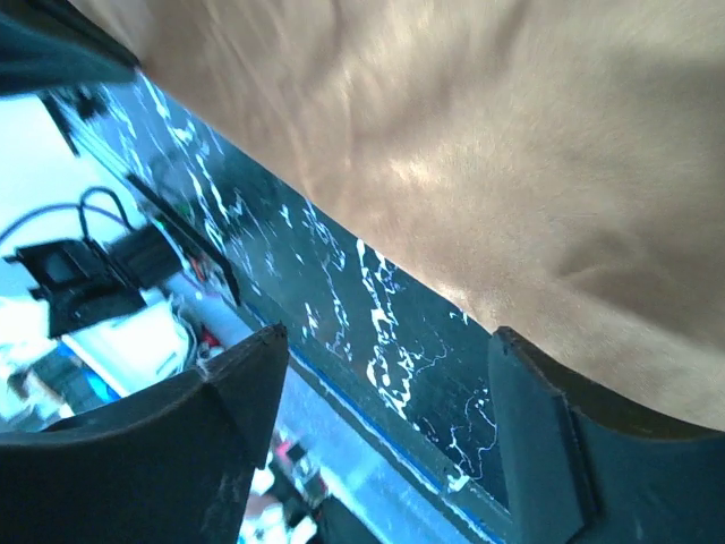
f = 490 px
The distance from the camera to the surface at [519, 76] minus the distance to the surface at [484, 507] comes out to -215 millimetres.
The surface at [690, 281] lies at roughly 118 millimetres from the camera.
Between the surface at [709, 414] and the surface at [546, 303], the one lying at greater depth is the surface at [546, 303].
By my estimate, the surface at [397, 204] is 199 millimetres from the camera.
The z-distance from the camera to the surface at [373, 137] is 186 millimetres.
